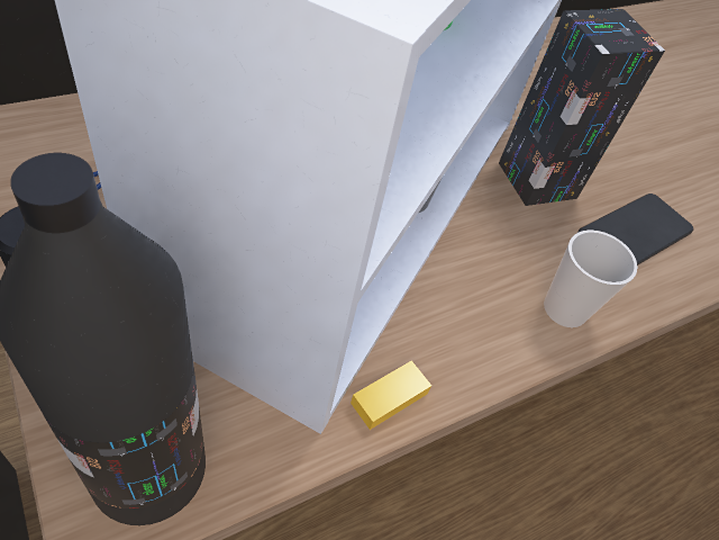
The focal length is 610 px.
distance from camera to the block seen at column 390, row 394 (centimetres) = 53.5
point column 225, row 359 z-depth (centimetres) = 51.1
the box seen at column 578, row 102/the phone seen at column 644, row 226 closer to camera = box
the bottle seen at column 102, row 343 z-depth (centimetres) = 27.4
